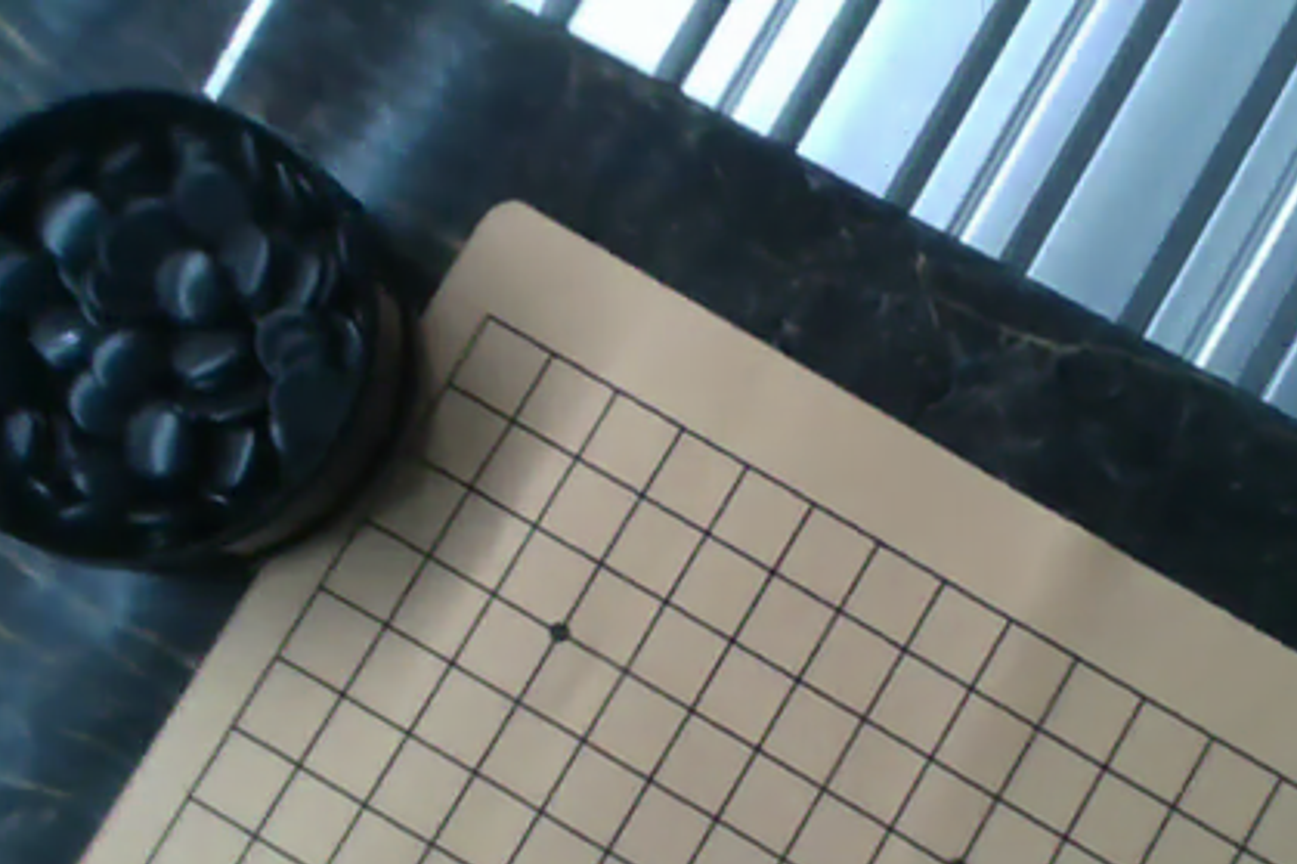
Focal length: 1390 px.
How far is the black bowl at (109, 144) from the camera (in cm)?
37.8
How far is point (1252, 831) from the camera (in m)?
0.41
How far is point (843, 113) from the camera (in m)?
0.43
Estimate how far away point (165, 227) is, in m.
0.38
